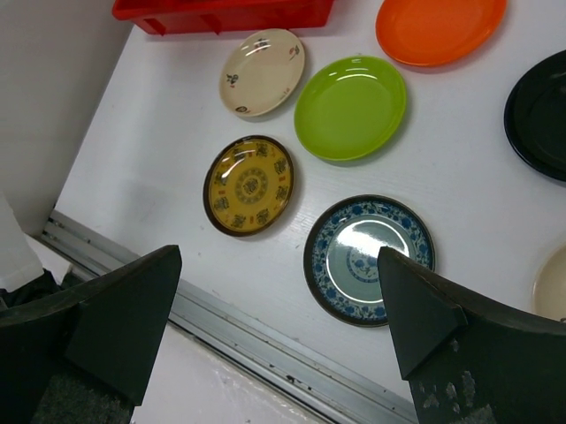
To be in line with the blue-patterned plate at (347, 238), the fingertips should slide 73 millimeters to the right.
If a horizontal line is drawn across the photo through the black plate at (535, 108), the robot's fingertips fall below it.
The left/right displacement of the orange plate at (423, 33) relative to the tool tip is 172 millimeters to the right.
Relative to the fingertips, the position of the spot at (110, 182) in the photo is higher.
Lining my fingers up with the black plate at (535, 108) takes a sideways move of 261 millimeters to the right.
